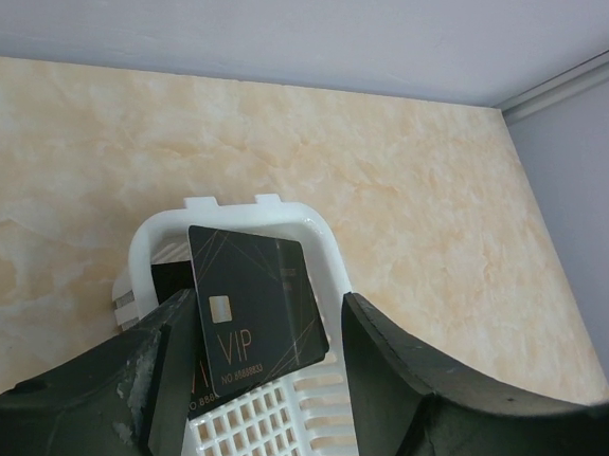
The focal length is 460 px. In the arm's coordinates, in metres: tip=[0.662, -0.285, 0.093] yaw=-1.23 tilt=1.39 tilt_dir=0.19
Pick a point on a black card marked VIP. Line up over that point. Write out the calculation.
Black card marked VIP: at (262, 297)
Spot straight below the gripper: (230, 319)
Offset right in the image ≈ 0.018 m
Offset up in the image ≈ 0.014 m
Image right, in the arm's axes = (cos(yaw), sin(yaw)) = (cos(-1.23), sin(-1.23)) = (0.334, -0.942)
Image up, in the arm's axes = (-sin(yaw), cos(yaw)) = (0.942, 0.334)
Move = offset right · image right + offset up · image up = 0.018 · (0.334, -0.942) + 0.014 · (0.942, 0.334) = (0.019, -0.012) m
New position = tip + move = (0.662, -0.285) + (0.019, -0.012) = (0.681, -0.297) m
Distance to move = √(0.019² + (-0.012)²) = 0.022 m
Lined up before the move (within 0.02 m)? 0.022 ≥ 0.02, so no
